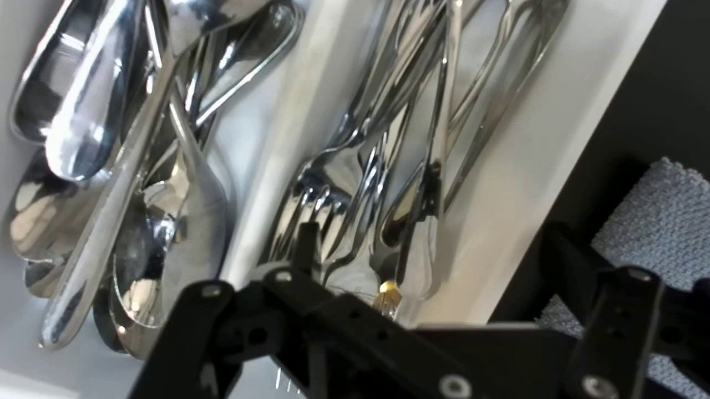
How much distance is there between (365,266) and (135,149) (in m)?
0.106

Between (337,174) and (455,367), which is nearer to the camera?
(455,367)

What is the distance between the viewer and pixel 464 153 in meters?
0.179

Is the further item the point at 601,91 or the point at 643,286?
the point at 601,91

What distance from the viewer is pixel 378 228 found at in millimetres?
185

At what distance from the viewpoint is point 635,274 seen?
0.377 feet

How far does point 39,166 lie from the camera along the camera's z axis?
0.149m

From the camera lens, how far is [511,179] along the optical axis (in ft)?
0.540

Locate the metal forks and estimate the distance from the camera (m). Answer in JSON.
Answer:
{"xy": [332, 169], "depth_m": 0.169}

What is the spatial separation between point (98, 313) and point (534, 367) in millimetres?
165

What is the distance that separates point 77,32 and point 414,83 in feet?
0.407

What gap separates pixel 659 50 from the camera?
0.187m

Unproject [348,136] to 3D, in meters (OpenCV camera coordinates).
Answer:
(-0.004, -0.026, 0.167)

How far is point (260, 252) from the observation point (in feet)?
0.543

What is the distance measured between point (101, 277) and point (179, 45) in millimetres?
96

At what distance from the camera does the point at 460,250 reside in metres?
0.172

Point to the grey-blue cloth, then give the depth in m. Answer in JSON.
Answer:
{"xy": [657, 221], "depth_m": 0.195}

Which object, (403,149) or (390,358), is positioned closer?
(390,358)

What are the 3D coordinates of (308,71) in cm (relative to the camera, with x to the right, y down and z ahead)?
(-1.8, -4.8, 15.1)
